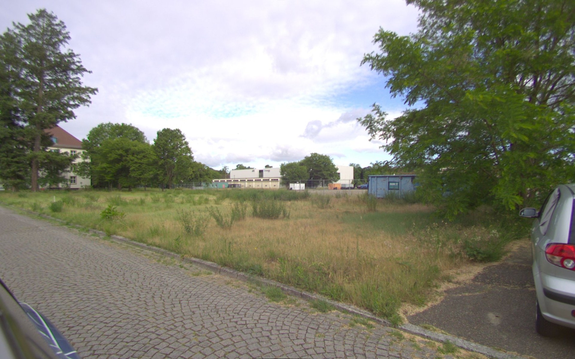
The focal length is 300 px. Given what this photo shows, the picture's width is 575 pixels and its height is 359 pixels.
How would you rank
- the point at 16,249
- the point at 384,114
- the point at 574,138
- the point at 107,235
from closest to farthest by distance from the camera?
the point at 574,138, the point at 16,249, the point at 107,235, the point at 384,114

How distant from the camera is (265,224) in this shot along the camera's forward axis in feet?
36.1

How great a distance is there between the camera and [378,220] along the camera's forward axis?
9.94 meters

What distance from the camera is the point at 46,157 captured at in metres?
44.8

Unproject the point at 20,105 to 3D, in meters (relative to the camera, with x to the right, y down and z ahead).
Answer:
(-40.37, -10.97, 45.95)

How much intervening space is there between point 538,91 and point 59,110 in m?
60.9

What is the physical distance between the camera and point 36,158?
4562 cm

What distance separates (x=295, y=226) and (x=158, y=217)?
23.1 feet

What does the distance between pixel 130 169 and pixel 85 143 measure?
25.6 metres

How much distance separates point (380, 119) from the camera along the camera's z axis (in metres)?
9.90

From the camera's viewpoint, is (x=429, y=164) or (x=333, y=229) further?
(x=333, y=229)

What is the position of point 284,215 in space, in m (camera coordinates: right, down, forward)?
(0.05, 1.51, 12.44)

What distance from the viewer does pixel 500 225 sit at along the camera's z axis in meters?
7.16

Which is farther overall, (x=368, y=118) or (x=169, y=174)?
(x=169, y=174)

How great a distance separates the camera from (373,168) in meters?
8.48

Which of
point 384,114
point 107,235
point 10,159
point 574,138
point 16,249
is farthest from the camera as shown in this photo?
point 10,159

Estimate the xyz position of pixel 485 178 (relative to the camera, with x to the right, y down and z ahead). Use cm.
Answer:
(497, 0, 732)

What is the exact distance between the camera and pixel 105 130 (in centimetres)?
7589

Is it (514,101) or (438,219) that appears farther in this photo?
(438,219)

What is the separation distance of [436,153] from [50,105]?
5909cm

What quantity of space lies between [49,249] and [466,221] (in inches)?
416

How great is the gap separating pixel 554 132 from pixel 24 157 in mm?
62965

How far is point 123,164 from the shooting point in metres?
58.8
